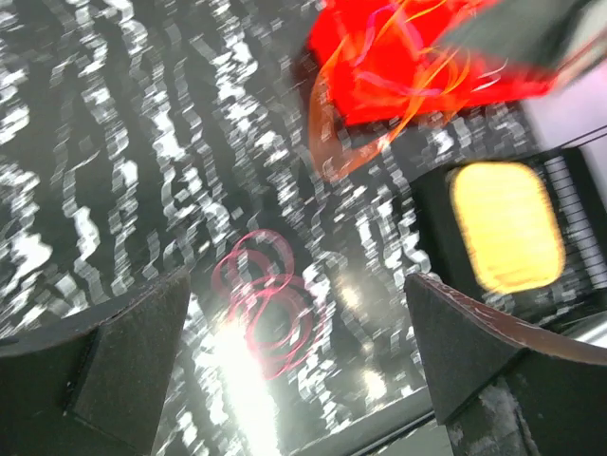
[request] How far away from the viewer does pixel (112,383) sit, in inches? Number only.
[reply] 3.4
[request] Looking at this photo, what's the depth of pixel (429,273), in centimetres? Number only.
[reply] 55.3
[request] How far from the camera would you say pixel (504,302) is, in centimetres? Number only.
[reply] 59.3
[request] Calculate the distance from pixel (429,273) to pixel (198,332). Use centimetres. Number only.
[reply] 33.9
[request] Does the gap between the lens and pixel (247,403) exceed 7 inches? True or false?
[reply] true
